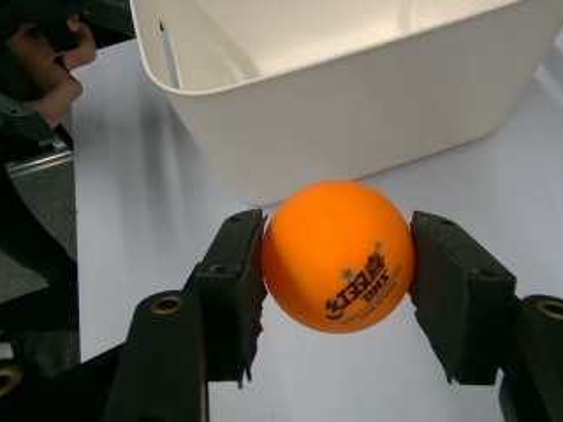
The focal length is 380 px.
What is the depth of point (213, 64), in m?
0.37
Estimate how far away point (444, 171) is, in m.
0.32
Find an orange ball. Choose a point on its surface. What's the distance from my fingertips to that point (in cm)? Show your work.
Where the fingertips would meet: pixel (328, 233), depth ~ 11.2 cm
Orange ball: pixel (336, 255), depth ~ 8.4 cm
Forward = object depth - fingertip depth = 8.4 - 11.2 = -2.8 cm
Right of the fingertips ~ 0.0 cm
Down from the fingertips ~ 0.3 cm
Distance = sqrt(forward**2 + right**2 + down**2) = sqrt((-2.8)**2 + 0.0**2 + 0.3**2) = 2.8 cm
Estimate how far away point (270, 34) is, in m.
0.38
